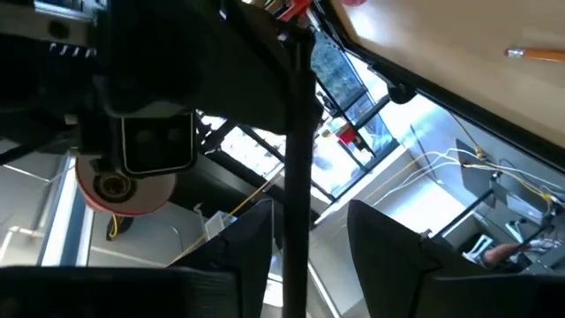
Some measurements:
### How far is the spot at pixel column 64, row 179 from the spot at pixel column 550, row 199, in centimetres?
408 centimetres

### camera distance: the spot at pixel column 502, row 194 less than the spot at pixel column 480, row 219?
Yes

### Any idea how far the spot at pixel column 41, row 48 is from the spot at pixel column 480, row 219, in centimetres?
447 centimetres

